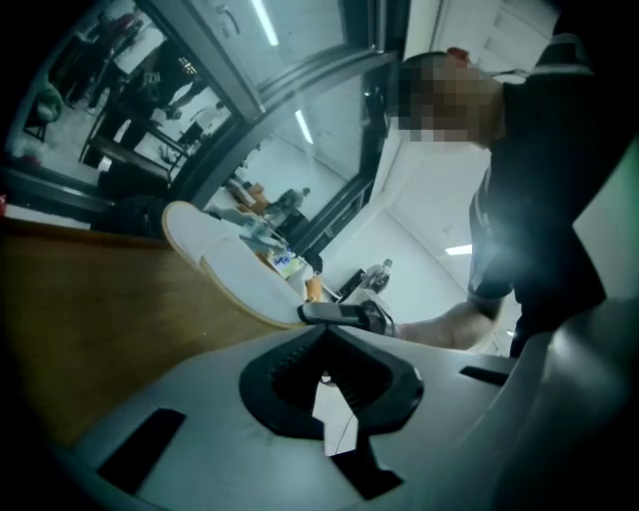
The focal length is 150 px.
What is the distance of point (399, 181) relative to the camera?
2.419 m

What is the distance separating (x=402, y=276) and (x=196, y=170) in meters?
4.118

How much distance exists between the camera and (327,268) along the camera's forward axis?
3.474 m

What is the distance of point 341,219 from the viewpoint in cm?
289.4

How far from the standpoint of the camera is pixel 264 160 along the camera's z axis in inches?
178.65

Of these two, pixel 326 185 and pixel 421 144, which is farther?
pixel 326 185

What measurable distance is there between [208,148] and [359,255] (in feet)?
11.767

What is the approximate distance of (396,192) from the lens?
2.905m

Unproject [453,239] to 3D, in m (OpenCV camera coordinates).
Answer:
(2.794, -0.302, 2.580)

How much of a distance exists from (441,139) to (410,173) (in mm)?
897

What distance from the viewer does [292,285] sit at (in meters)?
1.356

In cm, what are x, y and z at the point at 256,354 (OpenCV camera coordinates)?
(-3.3, 5.2, 6.4)

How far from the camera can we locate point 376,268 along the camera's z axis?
10.949 feet

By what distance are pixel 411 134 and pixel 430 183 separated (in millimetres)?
1089

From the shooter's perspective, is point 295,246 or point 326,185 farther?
point 326,185

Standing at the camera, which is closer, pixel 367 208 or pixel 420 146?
pixel 420 146

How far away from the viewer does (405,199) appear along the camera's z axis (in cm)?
305.2
